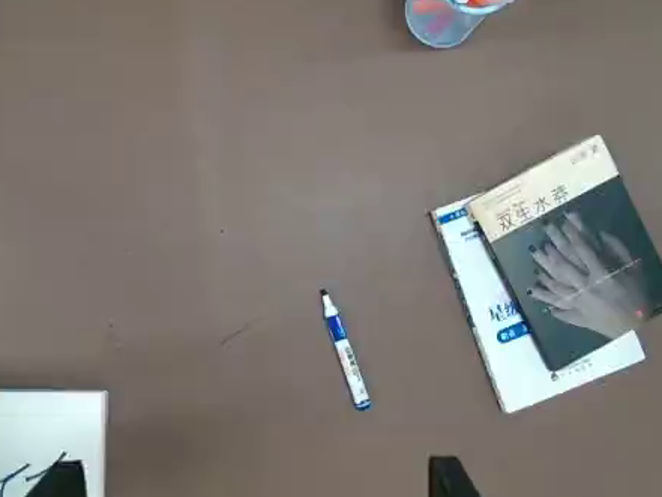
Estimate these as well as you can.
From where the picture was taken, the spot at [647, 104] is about 697 mm away.
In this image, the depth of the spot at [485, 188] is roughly 666 mm.
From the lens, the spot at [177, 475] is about 606 mm away.
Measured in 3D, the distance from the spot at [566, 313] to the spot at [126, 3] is 585 mm.
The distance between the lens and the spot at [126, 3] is 623 mm.
